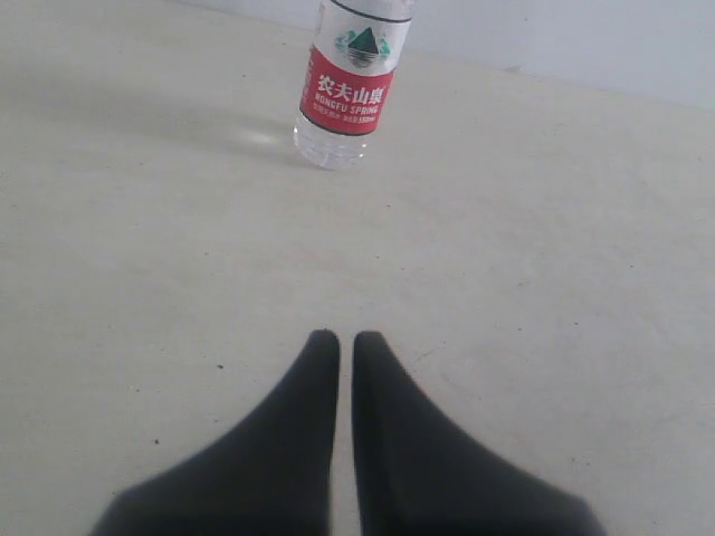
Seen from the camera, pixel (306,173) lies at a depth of 43.6 cm.
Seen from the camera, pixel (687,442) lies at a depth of 33.2 cm.
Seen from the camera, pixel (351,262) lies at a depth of 37.2 cm.
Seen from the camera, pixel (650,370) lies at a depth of 37.0 cm.
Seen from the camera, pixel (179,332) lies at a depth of 29.7 cm.
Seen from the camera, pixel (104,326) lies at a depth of 28.8 cm.
